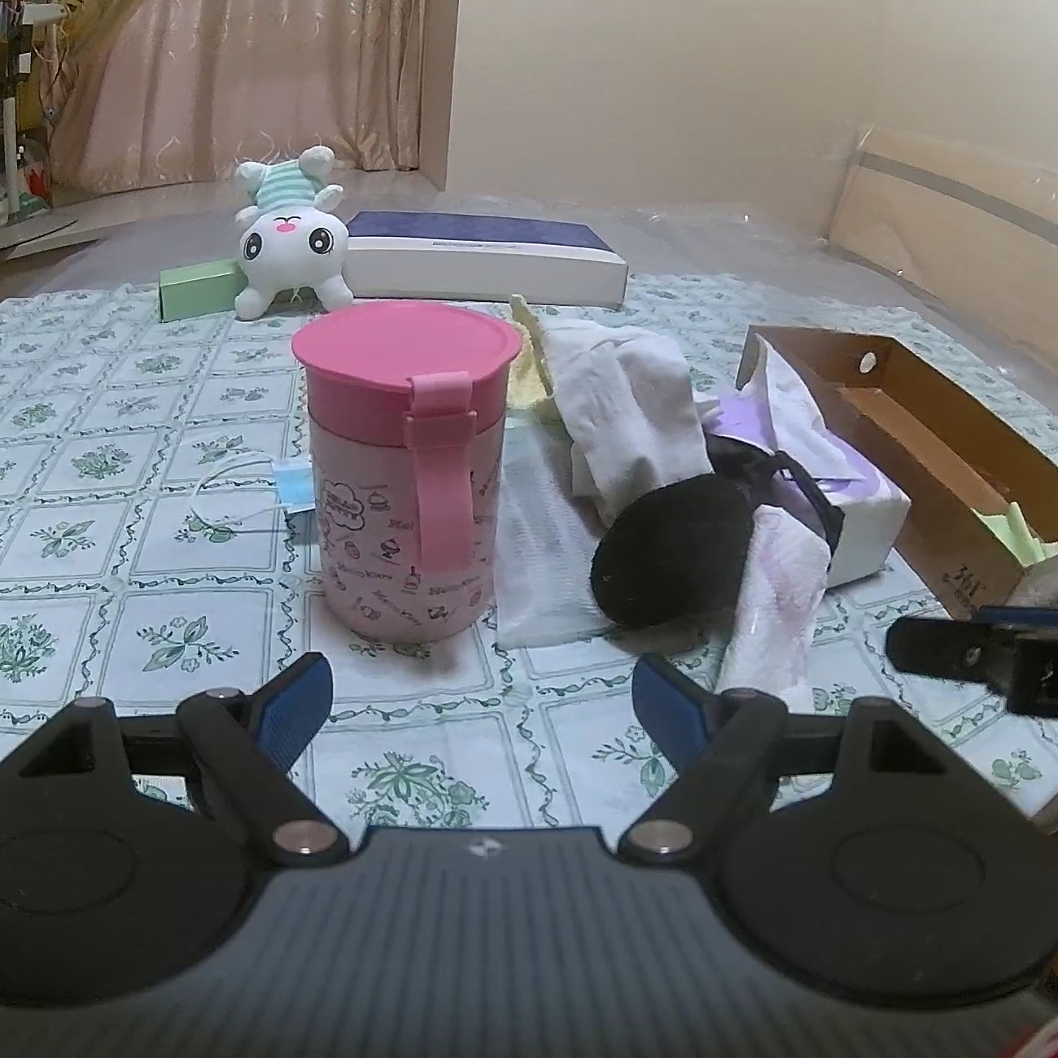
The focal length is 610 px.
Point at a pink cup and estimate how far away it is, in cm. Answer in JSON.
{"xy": [407, 383], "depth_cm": 19.9}
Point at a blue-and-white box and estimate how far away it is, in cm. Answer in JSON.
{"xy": [402, 255], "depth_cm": 63.4}
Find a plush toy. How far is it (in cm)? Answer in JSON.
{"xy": [294, 240], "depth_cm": 55.8}
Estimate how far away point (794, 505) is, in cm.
28.4
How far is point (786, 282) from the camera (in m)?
0.94
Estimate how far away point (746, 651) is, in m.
0.23
